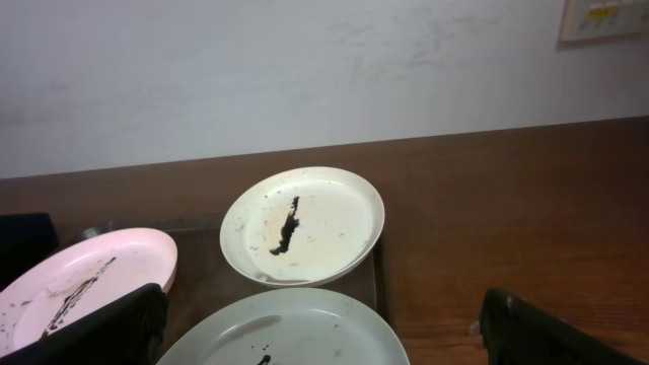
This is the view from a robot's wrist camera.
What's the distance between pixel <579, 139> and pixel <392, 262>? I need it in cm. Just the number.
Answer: 40.3
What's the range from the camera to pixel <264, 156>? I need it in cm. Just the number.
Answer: 63.3
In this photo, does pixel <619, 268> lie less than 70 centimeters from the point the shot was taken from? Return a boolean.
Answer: true
